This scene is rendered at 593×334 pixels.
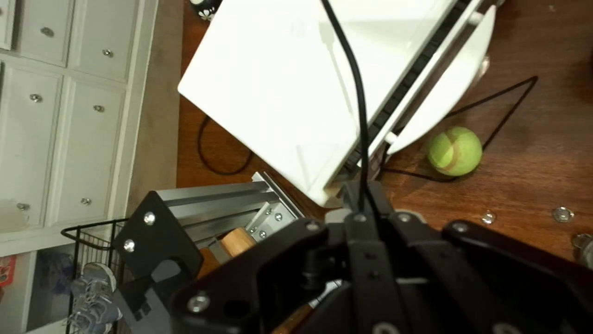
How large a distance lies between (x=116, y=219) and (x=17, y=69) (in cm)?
82.5

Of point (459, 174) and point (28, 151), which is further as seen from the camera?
point (28, 151)

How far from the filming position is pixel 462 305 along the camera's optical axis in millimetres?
77

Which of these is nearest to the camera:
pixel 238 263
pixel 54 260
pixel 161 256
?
pixel 238 263

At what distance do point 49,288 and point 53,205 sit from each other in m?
0.479

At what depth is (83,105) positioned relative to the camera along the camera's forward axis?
1.526 m

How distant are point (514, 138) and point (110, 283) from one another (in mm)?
1477

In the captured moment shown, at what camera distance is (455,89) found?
0.924 feet

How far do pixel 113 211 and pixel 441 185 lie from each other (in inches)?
69.40

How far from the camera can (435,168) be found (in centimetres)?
43.9

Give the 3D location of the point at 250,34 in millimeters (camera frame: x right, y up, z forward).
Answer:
(-51, 142, 359)

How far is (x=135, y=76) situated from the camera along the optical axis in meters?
1.721

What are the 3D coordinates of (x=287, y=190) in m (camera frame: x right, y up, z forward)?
(-0.018, -0.037, 0.566)

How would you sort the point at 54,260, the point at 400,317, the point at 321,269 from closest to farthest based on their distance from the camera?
the point at 400,317, the point at 321,269, the point at 54,260

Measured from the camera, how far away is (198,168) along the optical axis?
0.644 meters

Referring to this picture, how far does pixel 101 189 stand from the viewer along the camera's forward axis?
1.693m

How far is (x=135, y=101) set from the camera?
175.0 centimetres

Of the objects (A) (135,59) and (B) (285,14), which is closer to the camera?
(B) (285,14)

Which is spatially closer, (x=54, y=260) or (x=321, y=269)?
(x=321, y=269)

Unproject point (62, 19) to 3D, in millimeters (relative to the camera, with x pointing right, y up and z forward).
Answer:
(-947, 596, 1362)

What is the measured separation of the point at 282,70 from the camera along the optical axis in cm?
34.4

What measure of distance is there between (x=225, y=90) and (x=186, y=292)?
0.311 m

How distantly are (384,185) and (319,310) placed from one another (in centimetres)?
43.1
